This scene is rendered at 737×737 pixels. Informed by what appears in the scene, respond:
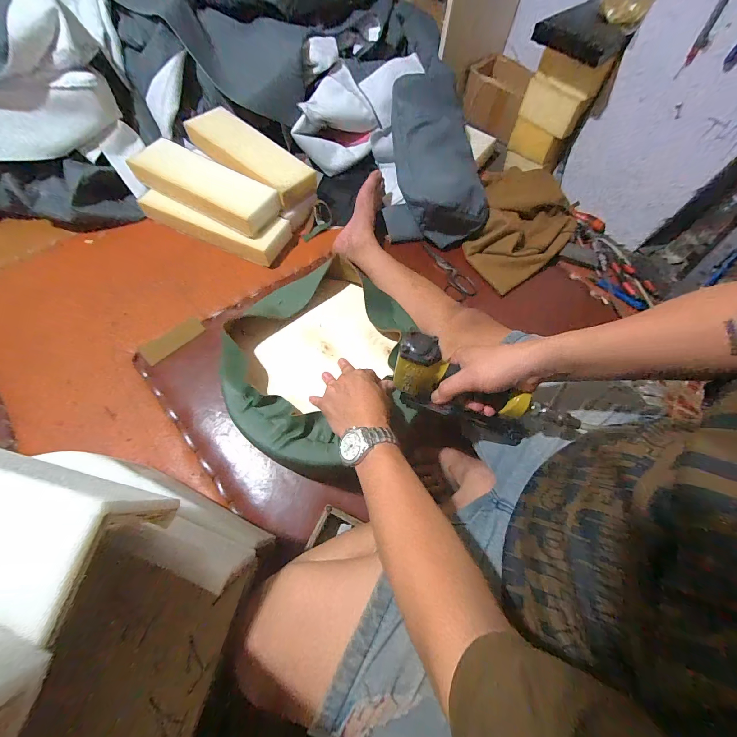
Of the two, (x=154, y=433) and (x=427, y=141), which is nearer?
(x=154, y=433)

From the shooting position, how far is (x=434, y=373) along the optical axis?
0.399 m

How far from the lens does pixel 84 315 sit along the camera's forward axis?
72.2cm

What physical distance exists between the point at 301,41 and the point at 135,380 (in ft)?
2.971

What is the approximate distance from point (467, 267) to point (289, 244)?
47.8 cm

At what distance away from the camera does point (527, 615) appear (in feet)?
0.999

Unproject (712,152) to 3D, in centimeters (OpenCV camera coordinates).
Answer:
(72.6, -45.6, 67.6)

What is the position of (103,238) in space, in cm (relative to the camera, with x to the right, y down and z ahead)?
(-68.1, -33.4, 82.4)

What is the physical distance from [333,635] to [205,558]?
16.0 cm

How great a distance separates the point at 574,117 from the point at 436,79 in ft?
1.245

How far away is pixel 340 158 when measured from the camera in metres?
0.957

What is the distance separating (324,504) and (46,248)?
2.971ft

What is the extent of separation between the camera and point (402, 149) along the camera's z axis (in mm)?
788

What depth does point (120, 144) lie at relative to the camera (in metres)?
0.790

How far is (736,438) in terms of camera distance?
0.209 m

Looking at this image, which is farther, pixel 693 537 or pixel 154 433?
pixel 154 433

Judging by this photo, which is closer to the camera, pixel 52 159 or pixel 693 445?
pixel 693 445

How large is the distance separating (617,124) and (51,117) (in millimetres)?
1281

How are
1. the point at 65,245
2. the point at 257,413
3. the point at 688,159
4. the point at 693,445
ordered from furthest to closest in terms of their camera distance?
the point at 65,245, the point at 688,159, the point at 257,413, the point at 693,445

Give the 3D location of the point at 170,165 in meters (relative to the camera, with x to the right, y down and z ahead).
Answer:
(-0.476, -0.488, 0.772)

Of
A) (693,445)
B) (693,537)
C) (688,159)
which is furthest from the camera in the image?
(688,159)

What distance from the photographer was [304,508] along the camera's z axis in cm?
60.1

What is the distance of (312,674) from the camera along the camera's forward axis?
12.48 inches
